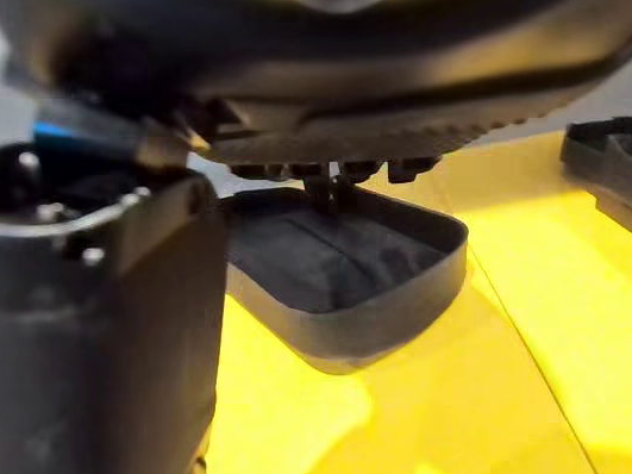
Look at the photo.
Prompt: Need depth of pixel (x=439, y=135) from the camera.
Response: 72 millimetres

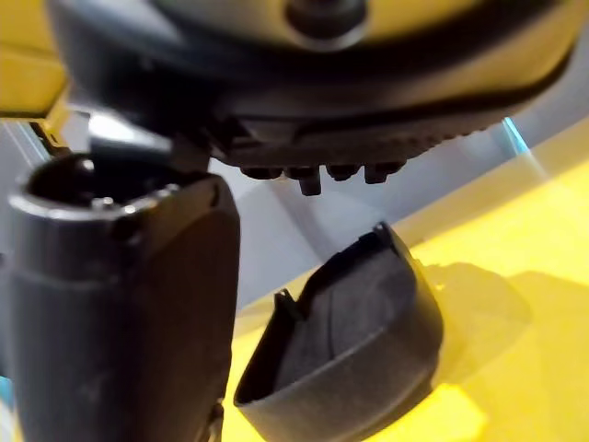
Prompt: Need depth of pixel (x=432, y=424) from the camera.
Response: 113 millimetres

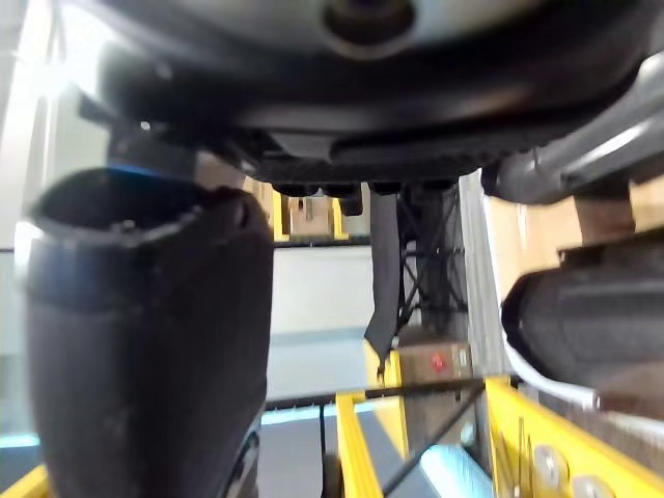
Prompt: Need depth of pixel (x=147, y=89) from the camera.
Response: 46 millimetres

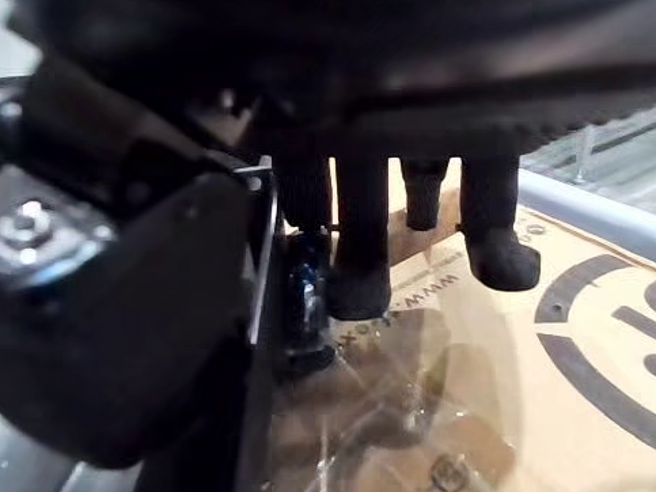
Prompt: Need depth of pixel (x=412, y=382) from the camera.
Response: 112 millimetres

